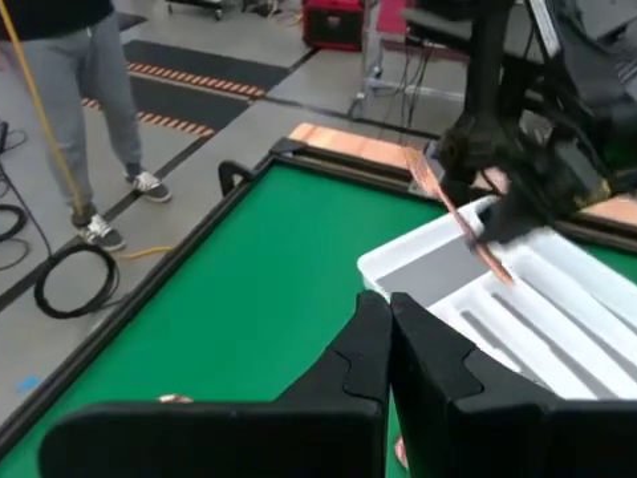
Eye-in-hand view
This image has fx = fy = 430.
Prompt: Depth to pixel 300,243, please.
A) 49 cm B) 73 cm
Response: B

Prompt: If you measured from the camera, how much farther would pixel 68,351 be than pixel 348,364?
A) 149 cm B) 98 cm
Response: A

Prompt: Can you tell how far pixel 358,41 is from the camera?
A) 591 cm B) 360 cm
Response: B

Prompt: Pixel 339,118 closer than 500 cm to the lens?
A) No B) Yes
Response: B

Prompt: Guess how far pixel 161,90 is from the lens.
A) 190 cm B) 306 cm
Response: B

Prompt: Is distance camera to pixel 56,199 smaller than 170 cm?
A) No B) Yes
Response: A

